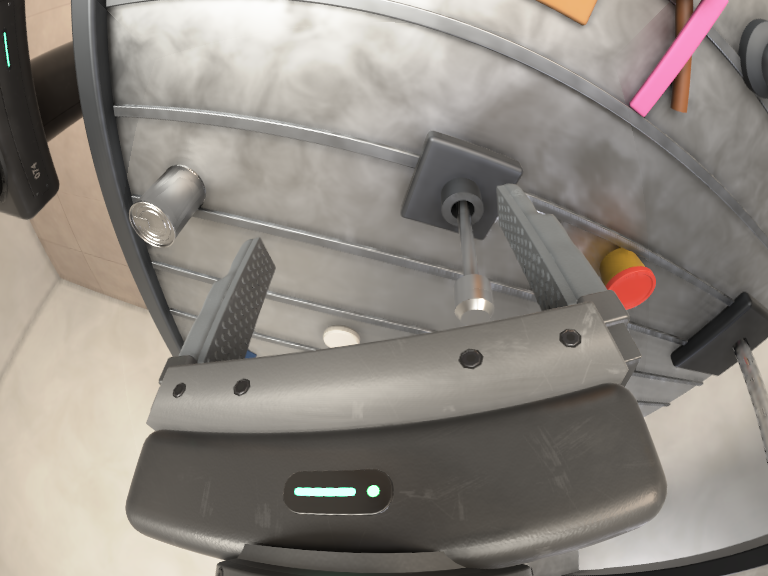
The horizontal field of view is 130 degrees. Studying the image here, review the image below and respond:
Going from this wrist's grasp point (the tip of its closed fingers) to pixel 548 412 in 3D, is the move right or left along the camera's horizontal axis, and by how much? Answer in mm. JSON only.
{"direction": "right", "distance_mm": 31}

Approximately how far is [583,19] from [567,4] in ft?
0.065

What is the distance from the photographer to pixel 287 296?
522 millimetres

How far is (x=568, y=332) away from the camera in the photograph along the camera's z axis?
0.198 ft

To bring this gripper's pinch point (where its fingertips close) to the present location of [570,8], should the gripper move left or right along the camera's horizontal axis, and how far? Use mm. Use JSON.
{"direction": "right", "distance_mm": 162}

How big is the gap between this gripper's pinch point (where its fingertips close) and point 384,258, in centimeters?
28.4

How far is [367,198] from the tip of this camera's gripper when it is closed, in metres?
0.238

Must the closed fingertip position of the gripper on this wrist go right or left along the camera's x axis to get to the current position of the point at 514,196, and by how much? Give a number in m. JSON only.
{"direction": "right", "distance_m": 0.056}

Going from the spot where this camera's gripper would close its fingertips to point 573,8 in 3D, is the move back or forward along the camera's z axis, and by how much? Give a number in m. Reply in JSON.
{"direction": "forward", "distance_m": 0.033}

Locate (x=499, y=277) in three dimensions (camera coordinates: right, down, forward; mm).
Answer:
(160, -15, 451)

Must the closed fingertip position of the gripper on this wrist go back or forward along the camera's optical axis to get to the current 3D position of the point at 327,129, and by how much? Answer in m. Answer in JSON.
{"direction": "forward", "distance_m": 0.164}

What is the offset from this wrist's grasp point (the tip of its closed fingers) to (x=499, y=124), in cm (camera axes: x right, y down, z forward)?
(11.7, -13.3, 14.1)

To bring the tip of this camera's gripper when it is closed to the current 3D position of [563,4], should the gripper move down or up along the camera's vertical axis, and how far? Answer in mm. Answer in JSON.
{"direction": "up", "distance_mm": 212}

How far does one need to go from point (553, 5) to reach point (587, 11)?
0.033m

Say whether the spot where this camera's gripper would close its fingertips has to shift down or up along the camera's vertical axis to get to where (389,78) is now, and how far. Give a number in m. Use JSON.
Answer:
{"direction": "up", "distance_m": 0.166}

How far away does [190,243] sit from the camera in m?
0.457

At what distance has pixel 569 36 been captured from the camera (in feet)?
0.694

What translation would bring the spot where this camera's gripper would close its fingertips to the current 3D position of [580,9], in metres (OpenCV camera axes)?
(0.171, -0.211, 0.032)

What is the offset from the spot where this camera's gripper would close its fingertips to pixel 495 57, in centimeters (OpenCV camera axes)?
(10.3, -17.9, 9.1)
